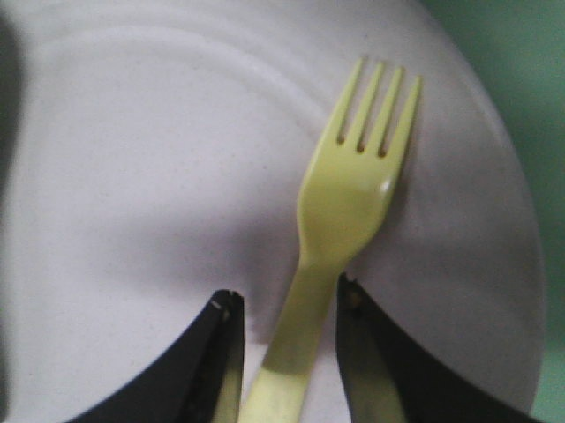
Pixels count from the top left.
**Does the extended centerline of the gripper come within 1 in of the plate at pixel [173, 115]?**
No

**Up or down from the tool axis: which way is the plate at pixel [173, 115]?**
Up

